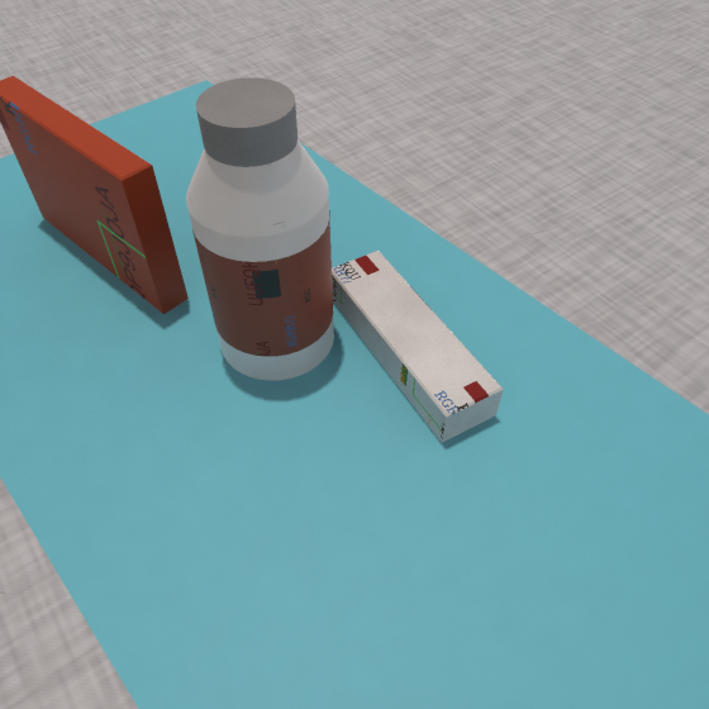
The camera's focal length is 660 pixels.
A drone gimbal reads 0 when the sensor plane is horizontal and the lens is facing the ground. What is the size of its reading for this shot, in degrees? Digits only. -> 41
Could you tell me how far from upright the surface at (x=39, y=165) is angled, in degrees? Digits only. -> 0
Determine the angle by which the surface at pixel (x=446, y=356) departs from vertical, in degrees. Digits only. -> 90
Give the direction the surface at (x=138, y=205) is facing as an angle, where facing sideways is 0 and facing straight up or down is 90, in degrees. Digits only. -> 0
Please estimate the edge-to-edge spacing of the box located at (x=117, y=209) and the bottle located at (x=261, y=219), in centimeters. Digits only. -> 2.3
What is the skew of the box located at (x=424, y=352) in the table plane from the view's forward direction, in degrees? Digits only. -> 29
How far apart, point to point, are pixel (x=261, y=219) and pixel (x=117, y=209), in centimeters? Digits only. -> 8.0
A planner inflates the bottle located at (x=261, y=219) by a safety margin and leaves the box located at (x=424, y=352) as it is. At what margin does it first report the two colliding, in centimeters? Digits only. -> 0.6
